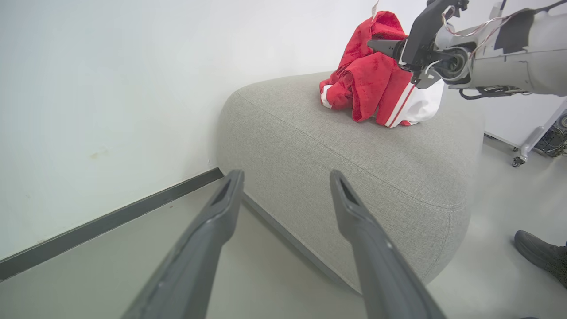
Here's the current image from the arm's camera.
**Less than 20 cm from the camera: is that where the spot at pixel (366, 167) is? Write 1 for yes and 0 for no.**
0

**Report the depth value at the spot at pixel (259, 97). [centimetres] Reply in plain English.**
Its depth is about 48.3 cm.

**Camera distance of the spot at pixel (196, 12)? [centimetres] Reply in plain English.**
Looks like 42.5 cm.

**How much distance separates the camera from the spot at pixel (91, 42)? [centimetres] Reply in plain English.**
The camera is 33.2 cm from the spot at pixel (91, 42).

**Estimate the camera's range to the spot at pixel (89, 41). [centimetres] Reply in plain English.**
The camera is 33.0 cm from the spot at pixel (89, 41).

